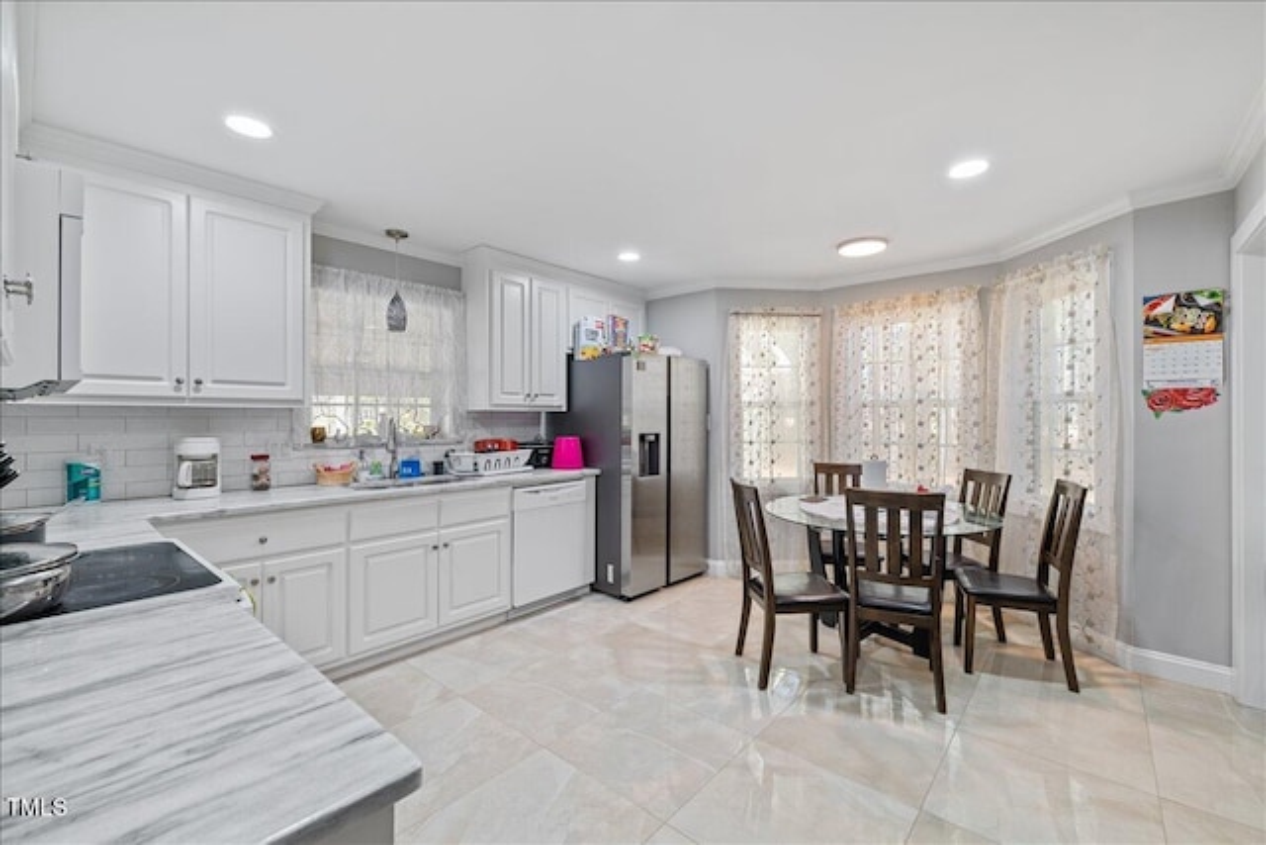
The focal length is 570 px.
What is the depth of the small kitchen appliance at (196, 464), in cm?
266.0
